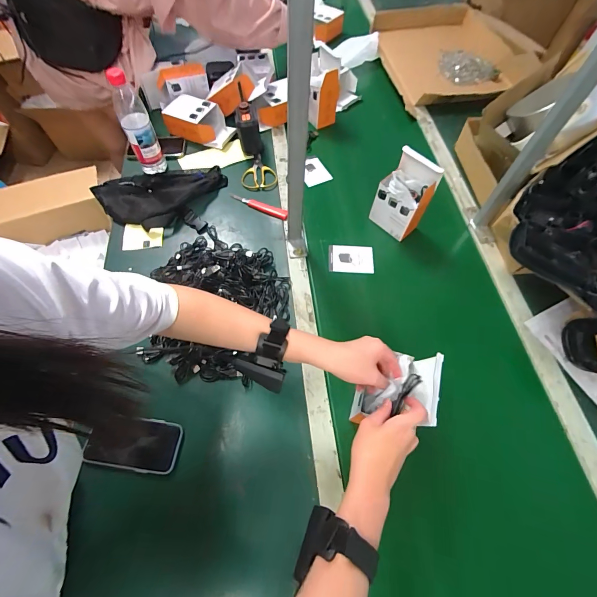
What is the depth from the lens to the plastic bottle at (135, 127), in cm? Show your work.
Edge pixels: (112, 67), (156, 174)
Real size across the view ~ 26.6 cm
Size in pixels = sqrt((156 - 112)**2 + (174 - 67)**2) = 116 px
Focal length ~ 320 px
Depth = focal length * real size / size in pixels = 320 * 26.6 / 116 = 73.4 cm
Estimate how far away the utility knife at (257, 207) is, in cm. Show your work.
Edge pixels: (231, 197), (287, 215)
Real size across the view ~ 14.1 cm
Size in pixels = sqrt((287 - 231)**2 + (215 - 197)**2) = 59 px
Depth = focal length * real size / size in pixels = 320 * 14.1 / 59 = 76.5 cm
